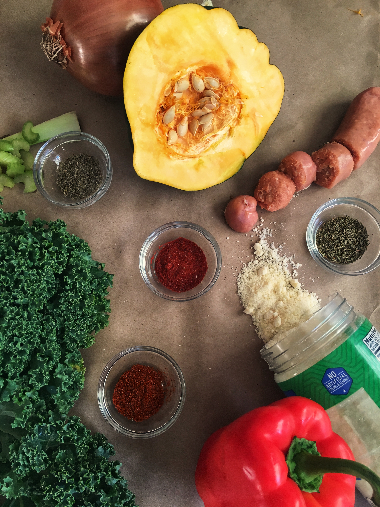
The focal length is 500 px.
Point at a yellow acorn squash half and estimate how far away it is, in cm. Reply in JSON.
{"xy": [198, 96], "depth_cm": 37.8}
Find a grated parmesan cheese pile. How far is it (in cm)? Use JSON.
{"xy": [273, 292], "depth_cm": 39.9}
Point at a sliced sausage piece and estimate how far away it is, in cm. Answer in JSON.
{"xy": [332, 164], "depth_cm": 39.5}
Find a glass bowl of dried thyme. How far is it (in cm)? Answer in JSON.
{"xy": [72, 170], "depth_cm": 39.7}
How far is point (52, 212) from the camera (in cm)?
40.6
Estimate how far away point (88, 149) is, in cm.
41.0
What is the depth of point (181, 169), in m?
0.365
